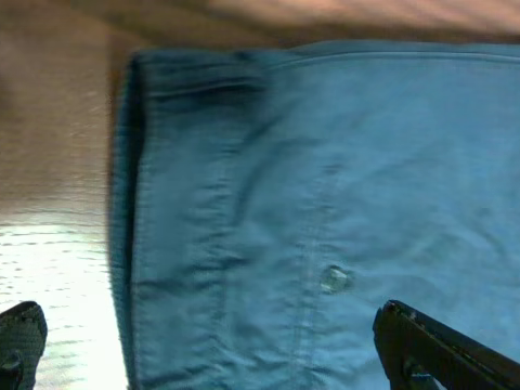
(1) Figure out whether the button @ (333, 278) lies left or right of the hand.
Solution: right
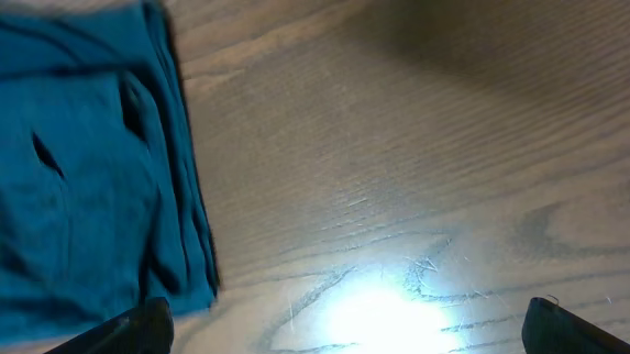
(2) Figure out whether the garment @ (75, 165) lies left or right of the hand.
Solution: left
